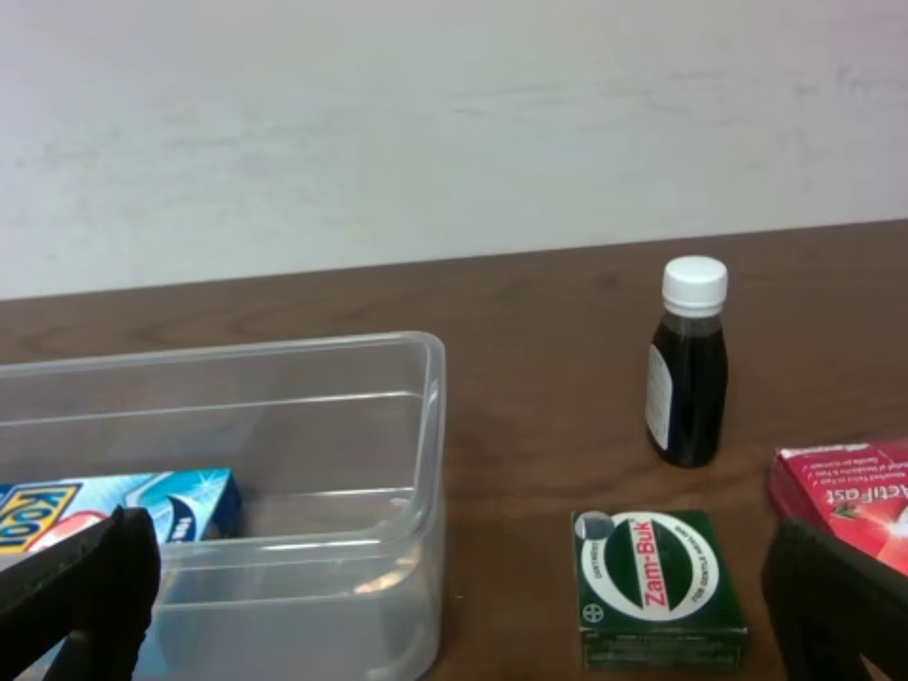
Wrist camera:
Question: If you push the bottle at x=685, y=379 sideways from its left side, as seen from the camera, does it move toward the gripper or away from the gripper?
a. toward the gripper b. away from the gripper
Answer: b.

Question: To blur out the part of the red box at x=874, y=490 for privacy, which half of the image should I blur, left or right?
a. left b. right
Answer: b.

